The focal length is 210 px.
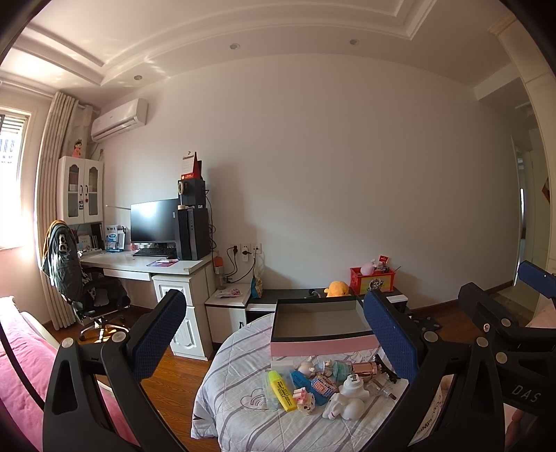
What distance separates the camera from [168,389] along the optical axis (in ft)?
3.13

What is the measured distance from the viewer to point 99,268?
1.36 m

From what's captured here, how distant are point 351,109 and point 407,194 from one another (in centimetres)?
90.2

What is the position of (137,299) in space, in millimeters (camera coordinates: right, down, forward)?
(-1522, 790, 1962)

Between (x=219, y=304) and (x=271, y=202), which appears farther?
(x=271, y=202)

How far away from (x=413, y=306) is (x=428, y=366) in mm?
2215

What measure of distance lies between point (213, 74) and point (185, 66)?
0.34 meters

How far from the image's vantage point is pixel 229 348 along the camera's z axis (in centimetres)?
50.3

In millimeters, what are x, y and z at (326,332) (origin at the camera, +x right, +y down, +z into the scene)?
(156, 301, 560)

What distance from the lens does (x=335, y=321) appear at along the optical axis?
24.27 inches

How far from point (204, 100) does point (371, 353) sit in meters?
2.20

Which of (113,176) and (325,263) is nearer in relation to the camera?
(325,263)

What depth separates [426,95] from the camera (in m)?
1.49

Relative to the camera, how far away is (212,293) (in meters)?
1.57

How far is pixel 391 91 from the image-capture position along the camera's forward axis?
5.062 ft

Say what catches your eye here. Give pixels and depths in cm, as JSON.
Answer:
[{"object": "striped grey-and-white quilt", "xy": [243, 351], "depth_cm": 49.1}, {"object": "open pink-sided cardboard box", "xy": [323, 346], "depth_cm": 46.2}]

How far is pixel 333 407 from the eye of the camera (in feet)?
0.83

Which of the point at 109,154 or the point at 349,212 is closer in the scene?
the point at 349,212
